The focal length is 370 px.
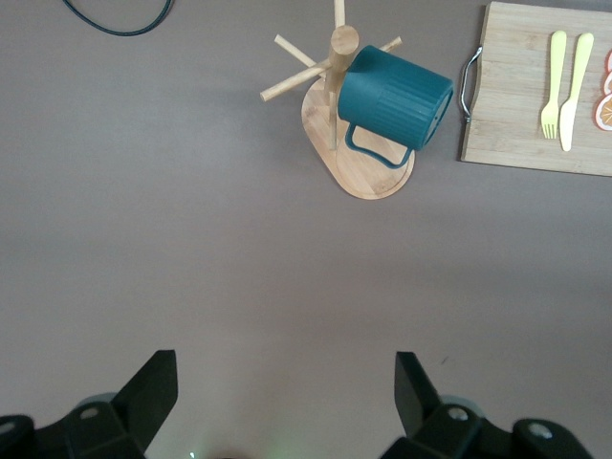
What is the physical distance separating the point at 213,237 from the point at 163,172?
0.451ft

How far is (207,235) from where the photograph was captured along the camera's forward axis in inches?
25.34

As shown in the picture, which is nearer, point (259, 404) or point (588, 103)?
point (588, 103)

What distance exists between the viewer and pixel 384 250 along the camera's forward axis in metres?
0.64

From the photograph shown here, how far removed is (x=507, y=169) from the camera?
61.7 cm

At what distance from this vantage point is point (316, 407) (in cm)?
70.0

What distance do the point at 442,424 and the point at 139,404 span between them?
0.305 feet

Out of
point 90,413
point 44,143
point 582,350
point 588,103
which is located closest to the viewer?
point 90,413

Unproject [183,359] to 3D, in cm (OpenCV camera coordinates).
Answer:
(-23.4, 23.3, 68.6)

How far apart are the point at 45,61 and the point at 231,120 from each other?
31.5 centimetres

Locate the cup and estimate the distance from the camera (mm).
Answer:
(394, 93), 335 mm

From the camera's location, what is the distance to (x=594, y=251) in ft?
2.10

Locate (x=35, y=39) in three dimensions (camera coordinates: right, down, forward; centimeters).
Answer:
(-43.8, -31.1, 59.1)

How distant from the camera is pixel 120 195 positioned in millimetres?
633

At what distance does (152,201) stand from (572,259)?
73.6 cm

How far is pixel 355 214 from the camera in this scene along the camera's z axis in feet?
2.08

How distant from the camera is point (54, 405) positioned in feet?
2.32

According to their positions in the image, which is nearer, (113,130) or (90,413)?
(90,413)
